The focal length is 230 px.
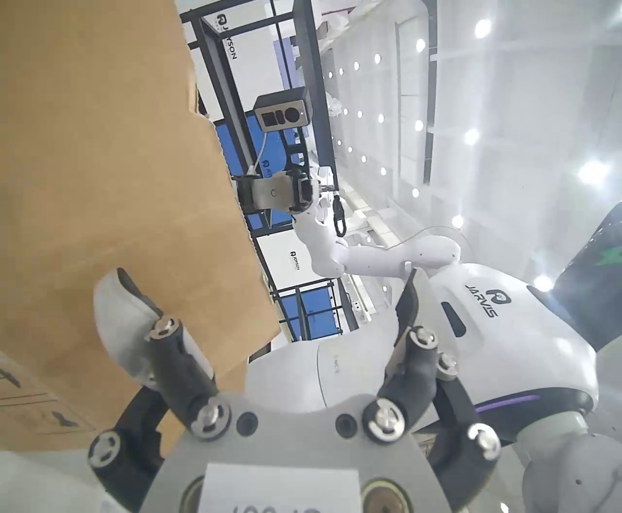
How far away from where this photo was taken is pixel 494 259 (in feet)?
13.093

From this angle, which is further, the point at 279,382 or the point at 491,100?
the point at 491,100

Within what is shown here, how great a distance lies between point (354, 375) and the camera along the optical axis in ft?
1.400

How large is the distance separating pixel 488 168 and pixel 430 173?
1.059m

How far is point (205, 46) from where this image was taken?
67.7cm

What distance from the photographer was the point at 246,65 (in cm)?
224.0

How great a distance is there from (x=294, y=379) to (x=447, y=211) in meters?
5.094

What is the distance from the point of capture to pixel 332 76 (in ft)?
18.602

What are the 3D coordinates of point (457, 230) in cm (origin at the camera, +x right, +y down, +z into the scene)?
(307.9, -57.8, 437.1)

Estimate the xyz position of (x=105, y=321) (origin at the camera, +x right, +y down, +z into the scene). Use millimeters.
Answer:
(-63, 20, 73)

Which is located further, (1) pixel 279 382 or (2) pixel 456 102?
(2) pixel 456 102

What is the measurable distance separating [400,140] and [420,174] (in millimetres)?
889

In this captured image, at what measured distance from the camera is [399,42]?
13.374 feet

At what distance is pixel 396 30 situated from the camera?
4.047 m

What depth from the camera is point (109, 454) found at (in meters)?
0.057

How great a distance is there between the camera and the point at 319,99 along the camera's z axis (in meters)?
0.815

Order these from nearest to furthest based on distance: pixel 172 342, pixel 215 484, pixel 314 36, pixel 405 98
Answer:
pixel 215 484
pixel 172 342
pixel 314 36
pixel 405 98

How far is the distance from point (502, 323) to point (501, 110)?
449.0cm

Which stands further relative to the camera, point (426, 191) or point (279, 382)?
point (426, 191)

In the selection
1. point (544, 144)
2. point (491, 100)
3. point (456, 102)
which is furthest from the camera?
point (456, 102)

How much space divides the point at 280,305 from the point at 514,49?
493.4 cm

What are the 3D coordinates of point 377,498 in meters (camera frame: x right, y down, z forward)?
(0.017, 0.049, 0.045)

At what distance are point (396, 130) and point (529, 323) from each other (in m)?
5.717
